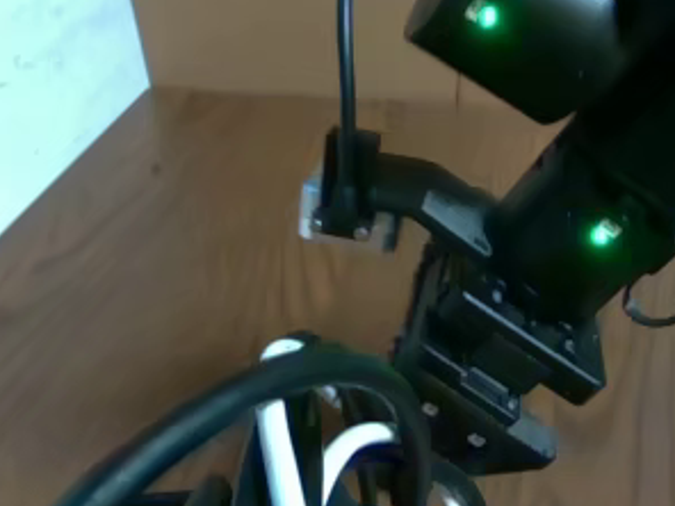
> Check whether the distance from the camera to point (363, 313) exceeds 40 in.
No
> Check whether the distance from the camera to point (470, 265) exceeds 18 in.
No
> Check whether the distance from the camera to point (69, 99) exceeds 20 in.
Yes
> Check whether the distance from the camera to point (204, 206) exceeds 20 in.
Yes
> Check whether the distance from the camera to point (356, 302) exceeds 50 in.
No
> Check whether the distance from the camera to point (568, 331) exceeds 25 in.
No
